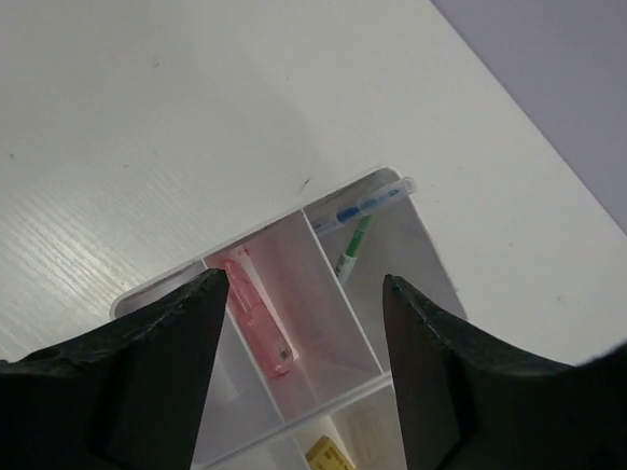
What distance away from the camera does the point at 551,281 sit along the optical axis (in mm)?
435

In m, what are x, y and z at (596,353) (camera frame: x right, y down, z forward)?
(0.300, 0.125, 0.440)

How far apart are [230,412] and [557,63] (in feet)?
1.421

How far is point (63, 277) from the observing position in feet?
0.860

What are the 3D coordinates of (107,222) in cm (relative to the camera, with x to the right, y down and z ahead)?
(-13.5, -0.8, 27.8)

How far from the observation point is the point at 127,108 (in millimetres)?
298

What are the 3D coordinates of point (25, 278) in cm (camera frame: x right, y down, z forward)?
(-17.4, 2.6, 25.4)

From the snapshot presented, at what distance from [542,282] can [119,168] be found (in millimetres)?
404

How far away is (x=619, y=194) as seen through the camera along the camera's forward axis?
471 mm

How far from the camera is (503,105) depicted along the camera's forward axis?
46.0 cm

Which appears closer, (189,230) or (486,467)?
(486,467)

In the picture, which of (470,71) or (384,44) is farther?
(470,71)

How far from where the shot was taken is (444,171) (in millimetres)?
405

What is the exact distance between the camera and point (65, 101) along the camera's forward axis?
283mm

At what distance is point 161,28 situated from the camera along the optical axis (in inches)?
12.59

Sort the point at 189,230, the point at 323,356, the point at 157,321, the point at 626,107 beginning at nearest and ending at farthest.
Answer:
the point at 157,321
the point at 323,356
the point at 189,230
the point at 626,107

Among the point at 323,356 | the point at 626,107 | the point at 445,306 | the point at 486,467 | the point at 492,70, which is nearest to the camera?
the point at 486,467

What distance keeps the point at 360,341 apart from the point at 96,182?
0.201 meters

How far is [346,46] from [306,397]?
12.14 inches

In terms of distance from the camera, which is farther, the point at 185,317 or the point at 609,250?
the point at 609,250

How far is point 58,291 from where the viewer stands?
0.260 meters

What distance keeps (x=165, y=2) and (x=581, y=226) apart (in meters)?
0.475

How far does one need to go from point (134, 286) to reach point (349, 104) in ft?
0.767
